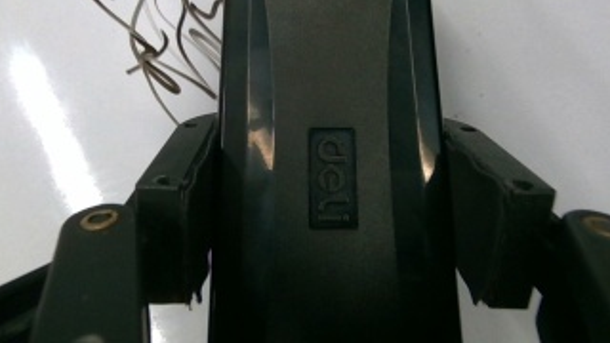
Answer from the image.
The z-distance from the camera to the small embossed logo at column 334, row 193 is 7 cm.
